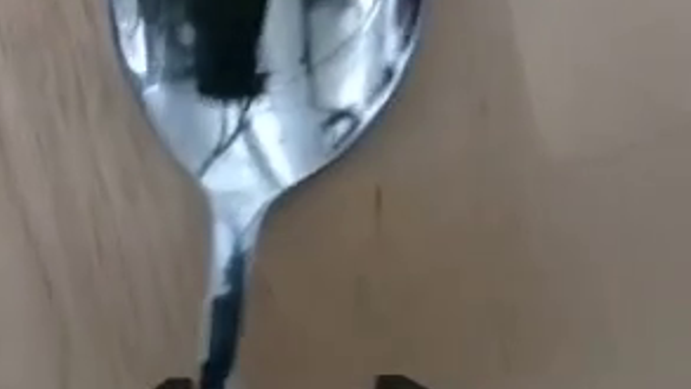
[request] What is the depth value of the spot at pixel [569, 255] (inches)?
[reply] 4.7 in or so.
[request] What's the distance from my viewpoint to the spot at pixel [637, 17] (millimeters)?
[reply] I'd estimate 119 mm.
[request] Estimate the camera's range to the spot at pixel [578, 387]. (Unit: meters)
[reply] The depth is 0.122 m.
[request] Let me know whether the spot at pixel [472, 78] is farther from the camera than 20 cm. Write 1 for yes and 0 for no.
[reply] 0
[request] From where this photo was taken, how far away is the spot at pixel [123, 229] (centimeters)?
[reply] It's 11.5 cm away.
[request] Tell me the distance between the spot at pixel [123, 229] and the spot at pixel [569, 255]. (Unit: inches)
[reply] approx 2.6 in
